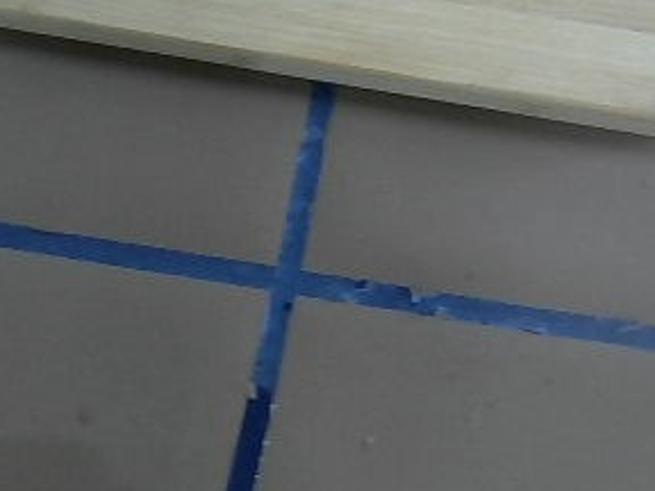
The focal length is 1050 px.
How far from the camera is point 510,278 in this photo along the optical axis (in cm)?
40.2

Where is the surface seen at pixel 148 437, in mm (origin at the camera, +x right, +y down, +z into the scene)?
(-66, 72, 402)

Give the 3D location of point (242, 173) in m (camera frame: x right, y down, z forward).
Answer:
(-0.033, -0.028, 0.426)

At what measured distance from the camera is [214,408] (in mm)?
402

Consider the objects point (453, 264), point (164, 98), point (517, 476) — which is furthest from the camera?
point (164, 98)

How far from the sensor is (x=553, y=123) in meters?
0.418

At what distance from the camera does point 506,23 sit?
1.359 feet

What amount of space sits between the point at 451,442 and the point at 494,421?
18 millimetres

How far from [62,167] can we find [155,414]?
107 mm

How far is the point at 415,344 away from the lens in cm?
40.0

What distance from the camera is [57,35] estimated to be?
1.457ft

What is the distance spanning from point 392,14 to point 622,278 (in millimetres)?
138

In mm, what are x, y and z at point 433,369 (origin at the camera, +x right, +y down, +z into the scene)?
(40, 47, 396)

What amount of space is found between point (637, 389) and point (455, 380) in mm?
69

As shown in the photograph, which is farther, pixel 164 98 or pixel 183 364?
pixel 164 98

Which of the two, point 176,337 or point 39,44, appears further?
point 39,44

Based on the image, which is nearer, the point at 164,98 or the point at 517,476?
the point at 517,476

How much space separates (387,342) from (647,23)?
16.2 cm

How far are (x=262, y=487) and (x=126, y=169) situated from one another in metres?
0.138

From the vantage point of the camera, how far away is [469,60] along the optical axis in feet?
1.351

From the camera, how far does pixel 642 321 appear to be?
15.42 inches

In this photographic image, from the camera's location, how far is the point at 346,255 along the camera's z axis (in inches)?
16.23

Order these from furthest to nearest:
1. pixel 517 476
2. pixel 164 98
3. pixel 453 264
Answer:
1. pixel 164 98
2. pixel 453 264
3. pixel 517 476
